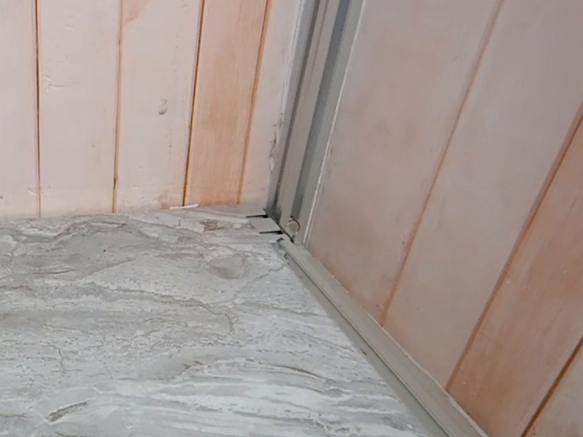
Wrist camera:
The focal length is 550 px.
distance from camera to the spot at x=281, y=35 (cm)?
approximately 49.6 cm

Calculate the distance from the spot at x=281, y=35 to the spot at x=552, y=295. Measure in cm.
approximately 26.5 cm

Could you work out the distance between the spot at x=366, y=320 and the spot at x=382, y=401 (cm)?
approximately 12.2 cm

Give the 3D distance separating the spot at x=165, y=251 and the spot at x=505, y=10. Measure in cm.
approximately 23.7 cm

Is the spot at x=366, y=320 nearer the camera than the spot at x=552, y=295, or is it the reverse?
the spot at x=552, y=295

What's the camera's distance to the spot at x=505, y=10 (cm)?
approximately 38.4 cm

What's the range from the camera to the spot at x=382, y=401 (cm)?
approximately 32.7 cm

